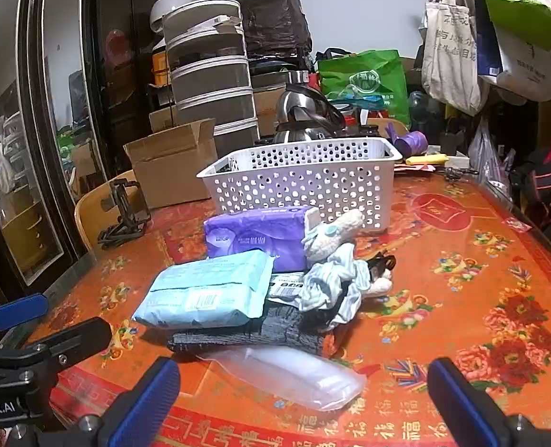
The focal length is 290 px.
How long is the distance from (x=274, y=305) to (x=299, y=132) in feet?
1.51

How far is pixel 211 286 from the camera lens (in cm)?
26.8

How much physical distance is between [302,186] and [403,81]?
107.9 cm

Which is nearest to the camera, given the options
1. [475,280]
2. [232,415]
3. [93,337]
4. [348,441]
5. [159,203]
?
[93,337]

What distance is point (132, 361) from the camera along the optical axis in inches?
10.77

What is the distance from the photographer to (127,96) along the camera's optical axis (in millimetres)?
1237

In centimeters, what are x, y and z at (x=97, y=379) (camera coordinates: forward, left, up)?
(25.1, 20.9, -16.4)

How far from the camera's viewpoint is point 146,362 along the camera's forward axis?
271 millimetres

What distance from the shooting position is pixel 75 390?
0.778 ft

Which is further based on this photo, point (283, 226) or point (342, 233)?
point (283, 226)

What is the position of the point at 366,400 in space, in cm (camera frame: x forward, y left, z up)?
(19.3, -7.2, -14.0)

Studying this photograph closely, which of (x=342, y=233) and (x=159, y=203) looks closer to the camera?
(x=342, y=233)

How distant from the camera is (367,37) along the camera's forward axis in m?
1.30

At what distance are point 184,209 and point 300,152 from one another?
314 millimetres

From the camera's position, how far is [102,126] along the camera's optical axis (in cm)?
101.1

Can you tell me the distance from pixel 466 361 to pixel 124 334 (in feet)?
1.27

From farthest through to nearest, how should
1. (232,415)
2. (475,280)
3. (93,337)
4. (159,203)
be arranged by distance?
(159,203), (475,280), (232,415), (93,337)

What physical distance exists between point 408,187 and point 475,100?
47.9cm

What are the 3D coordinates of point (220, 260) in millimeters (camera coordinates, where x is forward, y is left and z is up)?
(304, 58, -38)

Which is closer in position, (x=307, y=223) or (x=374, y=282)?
(x=374, y=282)

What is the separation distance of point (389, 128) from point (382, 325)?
672mm

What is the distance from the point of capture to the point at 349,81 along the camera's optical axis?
1.16 meters

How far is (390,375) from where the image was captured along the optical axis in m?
0.21
